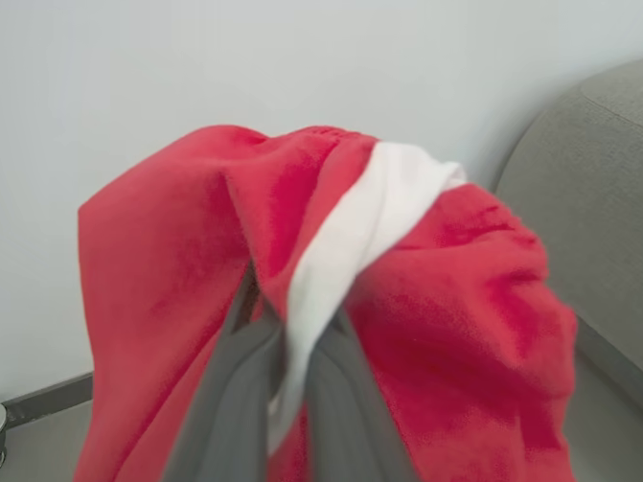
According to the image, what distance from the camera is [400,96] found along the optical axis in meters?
0.51

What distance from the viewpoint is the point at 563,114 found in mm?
538

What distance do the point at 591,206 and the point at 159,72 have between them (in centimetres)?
46.3

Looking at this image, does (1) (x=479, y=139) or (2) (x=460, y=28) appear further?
(1) (x=479, y=139)

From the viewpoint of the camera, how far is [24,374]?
0.52 meters

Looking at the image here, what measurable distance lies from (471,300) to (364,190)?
2.8 cm

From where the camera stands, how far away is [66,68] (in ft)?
1.12

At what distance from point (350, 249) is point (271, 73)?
1.227ft

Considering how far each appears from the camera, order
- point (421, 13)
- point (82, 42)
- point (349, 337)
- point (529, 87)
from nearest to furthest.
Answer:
point (349, 337)
point (82, 42)
point (421, 13)
point (529, 87)

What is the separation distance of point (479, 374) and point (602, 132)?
505 mm

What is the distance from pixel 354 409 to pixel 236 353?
20 mm

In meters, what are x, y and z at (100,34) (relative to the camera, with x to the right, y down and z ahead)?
(-0.170, -0.157, 0.337)

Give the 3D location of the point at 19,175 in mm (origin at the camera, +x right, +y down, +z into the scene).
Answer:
(-257, -54, 379)

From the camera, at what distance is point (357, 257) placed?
0.09 metres

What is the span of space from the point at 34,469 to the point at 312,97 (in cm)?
51.9

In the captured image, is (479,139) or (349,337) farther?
(479,139)

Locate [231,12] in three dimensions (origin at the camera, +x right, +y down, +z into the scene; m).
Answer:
(-0.074, -0.188, 0.370)

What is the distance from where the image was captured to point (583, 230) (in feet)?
1.76

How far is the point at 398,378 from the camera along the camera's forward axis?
95 millimetres

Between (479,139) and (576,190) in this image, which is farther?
(479,139)

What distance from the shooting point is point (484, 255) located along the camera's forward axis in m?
0.10

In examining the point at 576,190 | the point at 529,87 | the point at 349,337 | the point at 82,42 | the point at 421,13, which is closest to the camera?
the point at 349,337

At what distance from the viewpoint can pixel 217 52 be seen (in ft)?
1.27
